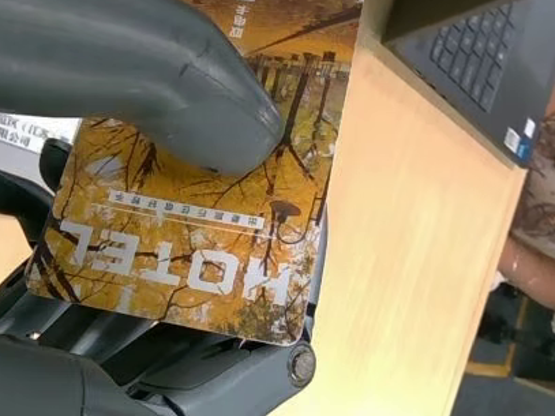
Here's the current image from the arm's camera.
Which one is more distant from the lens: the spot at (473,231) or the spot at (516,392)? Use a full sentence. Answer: From the camera's viewpoint, the farther of the spot at (473,231) and the spot at (516,392) is the spot at (516,392).
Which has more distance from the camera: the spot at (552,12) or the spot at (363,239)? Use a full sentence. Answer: From the camera's viewpoint, the farther of the spot at (363,239) and the spot at (552,12) is the spot at (552,12).
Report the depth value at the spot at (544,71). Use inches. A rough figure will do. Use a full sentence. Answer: The distance between the lens and the spot at (544,71) is 22 inches.
